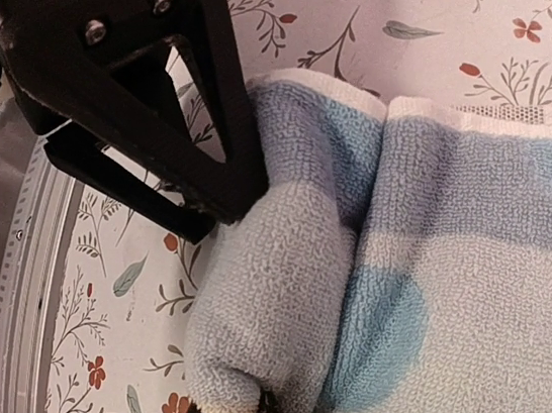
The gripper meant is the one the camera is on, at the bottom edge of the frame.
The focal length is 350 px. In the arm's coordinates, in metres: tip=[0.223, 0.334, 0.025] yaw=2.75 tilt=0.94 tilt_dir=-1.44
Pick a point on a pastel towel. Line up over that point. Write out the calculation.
Pastel towel: at (377, 293)
Going straight down, the gripper lands at: (234, 406)
Offset right in the picture ~ 0.043 m
Offset up in the picture ~ 0.031 m
Picture right, in the arm's axes = (cos(yaw), sin(yaw)) = (cos(2.75), sin(2.75)) = (-0.924, 0.382)
Picture up, in the arm's axes = (-sin(yaw), cos(yaw)) = (-0.382, -0.924)
Move = offset right * picture right + offset up * picture up = 0.043 * (-0.924, 0.382) + 0.031 * (-0.382, -0.924) = (-0.052, -0.012) m
Goal = tip + move = (0.223, 0.334) + (-0.052, -0.012) = (0.171, 0.322) m
Length of the move = sqrt((-0.052)**2 + (-0.012)**2) = 0.053 m
Lined up to begin with (within 0.02 m)? 0.053 >= 0.02, so no
